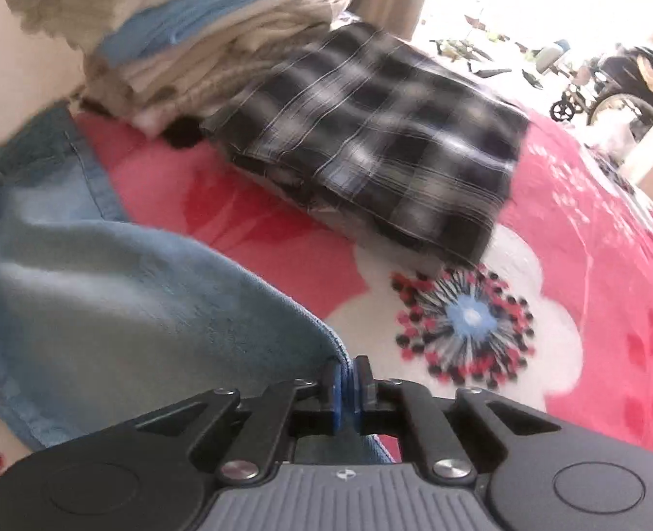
closest between the spot at pixel (489, 173) and the spot at pixel (472, 79):
the spot at pixel (489, 173)
the spot at pixel (625, 262)-the spot at pixel (534, 333) closer to camera:
the spot at pixel (534, 333)
distance from camera to the spot at pixel (278, 218):
272 mm
